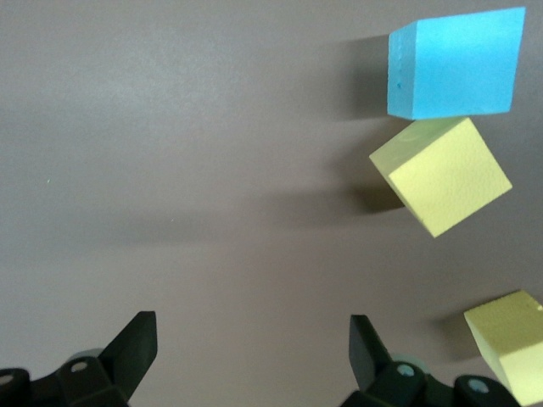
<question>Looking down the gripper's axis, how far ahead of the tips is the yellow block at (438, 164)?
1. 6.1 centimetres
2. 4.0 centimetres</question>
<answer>1</answer>
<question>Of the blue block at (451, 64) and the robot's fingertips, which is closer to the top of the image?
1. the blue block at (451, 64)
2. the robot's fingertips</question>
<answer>1</answer>
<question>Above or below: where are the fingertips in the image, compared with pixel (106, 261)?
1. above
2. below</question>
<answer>2</answer>
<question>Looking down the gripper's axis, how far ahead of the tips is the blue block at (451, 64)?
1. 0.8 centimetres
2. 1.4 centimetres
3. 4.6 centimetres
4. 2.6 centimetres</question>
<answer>3</answer>
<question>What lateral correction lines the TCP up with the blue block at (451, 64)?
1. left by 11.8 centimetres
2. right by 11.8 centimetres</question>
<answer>2</answer>
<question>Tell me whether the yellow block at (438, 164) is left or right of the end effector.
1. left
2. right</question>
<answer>2</answer>
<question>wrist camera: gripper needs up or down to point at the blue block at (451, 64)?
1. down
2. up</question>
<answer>2</answer>
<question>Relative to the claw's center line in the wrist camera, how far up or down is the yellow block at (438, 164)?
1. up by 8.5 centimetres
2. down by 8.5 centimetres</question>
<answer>1</answer>
